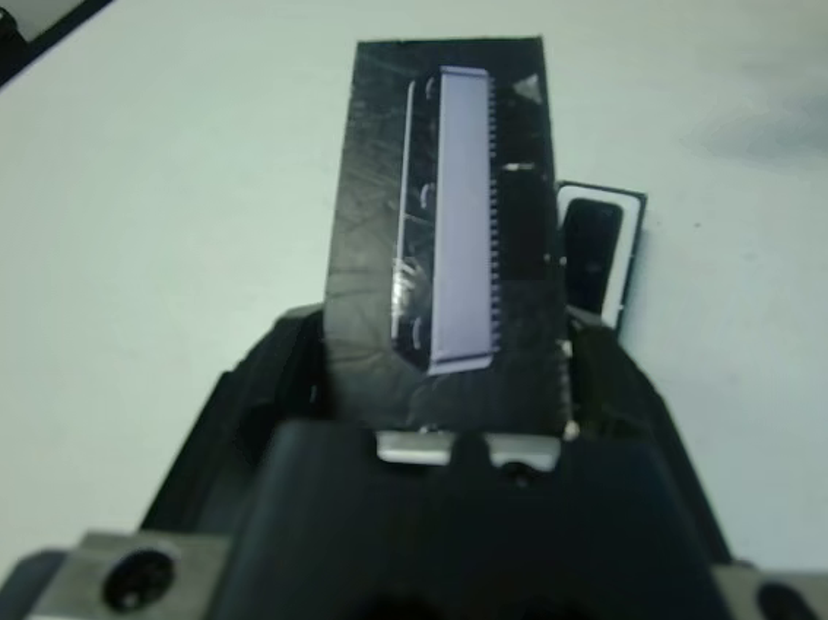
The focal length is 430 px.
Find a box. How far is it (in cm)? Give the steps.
Pixel: (447, 288)
Endpoints: (332, 243), (557, 235)
Span in the image = √((557 − 332)² + (243 − 235)²) = 225 px
Real span ≈ 5.4 cm
Depth = focal length × real span / span in the image = 430 × 5.4 / 225 = 10.3 cm
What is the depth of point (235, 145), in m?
0.325
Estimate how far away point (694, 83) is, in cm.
32.3
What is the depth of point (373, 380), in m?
0.093
